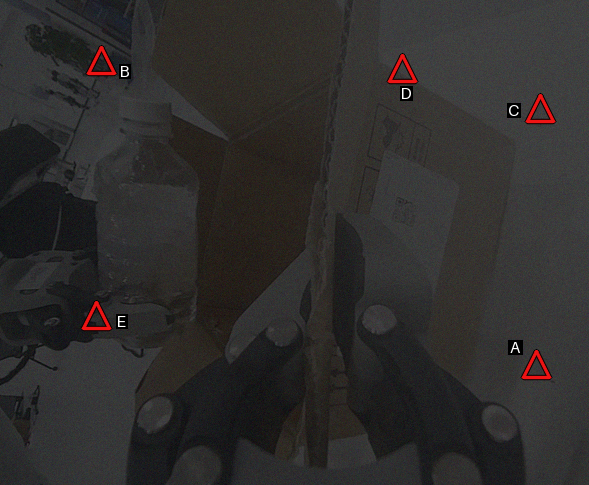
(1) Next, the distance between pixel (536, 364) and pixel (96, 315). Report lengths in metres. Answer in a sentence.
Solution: The distance from pixel (536, 364) to pixel (96, 315) is 0.350 metres.
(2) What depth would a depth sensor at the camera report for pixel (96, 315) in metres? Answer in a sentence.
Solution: The distance from the camera to pixel (96, 315) is 0.241 metres.
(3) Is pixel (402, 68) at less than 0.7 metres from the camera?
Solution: yes
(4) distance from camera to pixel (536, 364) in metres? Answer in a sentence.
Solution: The distance between the lens and pixel (536, 364) is 0.275 metres.
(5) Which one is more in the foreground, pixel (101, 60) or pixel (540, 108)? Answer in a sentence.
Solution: Weighing pixel (101, 60) against pixel (540, 108) for camera distance, the nearer is pixel (540, 108).
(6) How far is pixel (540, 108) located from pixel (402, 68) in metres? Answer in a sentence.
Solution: The direct distance between pixel (540, 108) and pixel (402, 68) works out to 0.236 metres.
